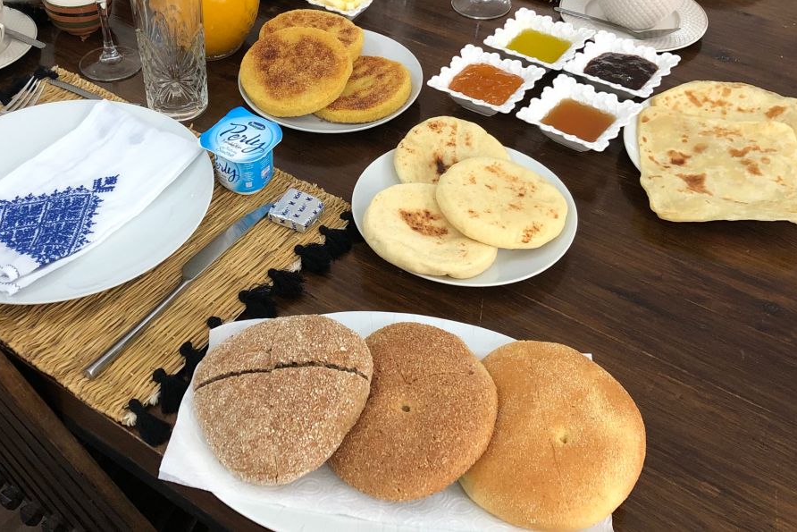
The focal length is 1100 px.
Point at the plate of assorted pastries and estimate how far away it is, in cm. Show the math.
Location: (465, 206)
Opposite edges: (355, 186), (575, 230)
Size in the image = sqrt((575 - 355)**2 + (230 - 186)**2) = 224 px
True size ~ 19.4 cm
Depth = focal length * true size / size in the image = 1100 * 19.4 / 224 = 95.3 cm
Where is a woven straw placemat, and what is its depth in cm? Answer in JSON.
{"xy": [111, 307], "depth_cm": 93.2}
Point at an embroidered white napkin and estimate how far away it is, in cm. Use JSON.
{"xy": [60, 200], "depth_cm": 99.7}
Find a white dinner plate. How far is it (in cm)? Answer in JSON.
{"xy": [14, 151], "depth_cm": 106.9}
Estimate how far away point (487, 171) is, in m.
0.977
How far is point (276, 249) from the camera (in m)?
0.973
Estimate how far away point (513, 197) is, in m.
0.957
